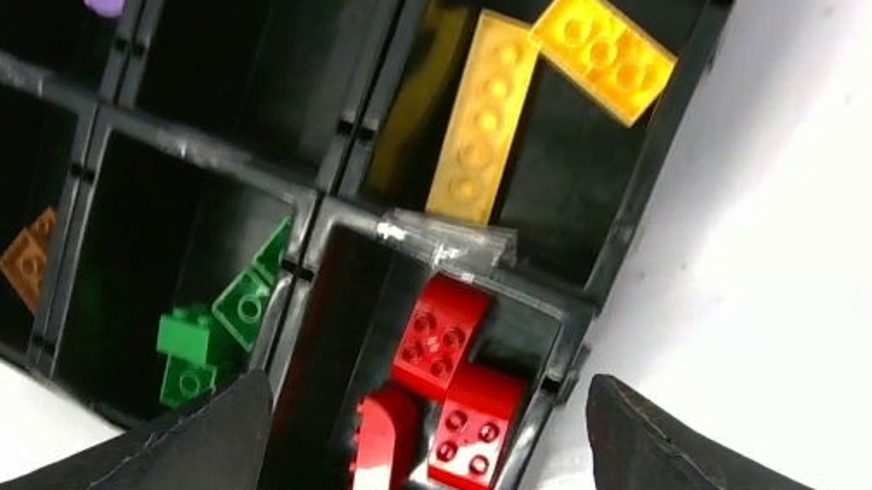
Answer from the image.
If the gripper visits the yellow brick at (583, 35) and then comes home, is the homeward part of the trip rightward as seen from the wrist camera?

no

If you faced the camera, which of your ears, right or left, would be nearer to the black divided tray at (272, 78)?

right

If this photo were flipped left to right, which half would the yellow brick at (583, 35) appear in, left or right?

left

